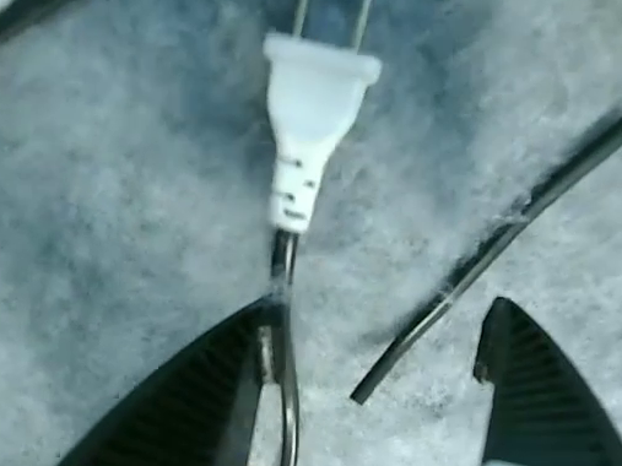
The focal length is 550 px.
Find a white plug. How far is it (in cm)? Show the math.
Location: (319, 82)
Opposite edges: (268, 102), (363, 99)
Apparent size = sqrt((363 - 268)^2 + (102 - 99)^2) = 95 px
Real size: about 2.1 cm
Depth = focal length * real size / apparent size = 550 * 2.1 / 95 = 12.2 cm
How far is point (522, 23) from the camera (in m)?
0.122
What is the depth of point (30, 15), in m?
0.120
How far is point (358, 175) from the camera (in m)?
0.138
